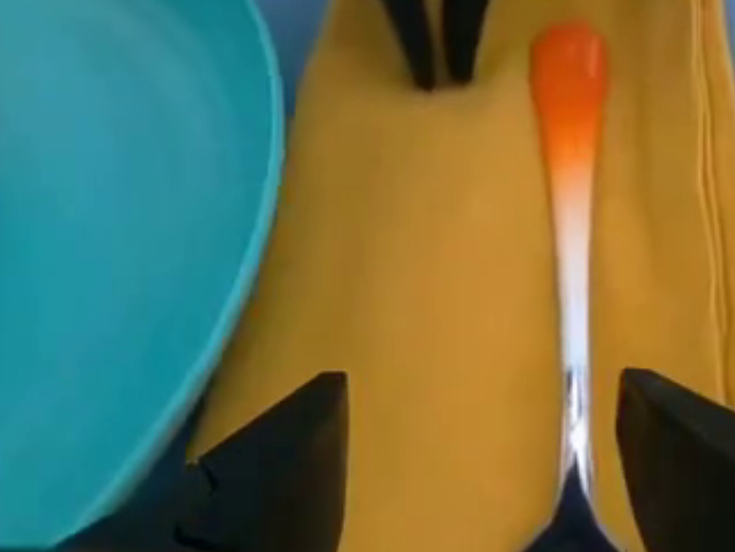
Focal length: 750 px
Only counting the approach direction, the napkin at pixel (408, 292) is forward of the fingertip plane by 6.2 cm.
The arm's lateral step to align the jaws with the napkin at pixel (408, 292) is 1.1 cm to the left.
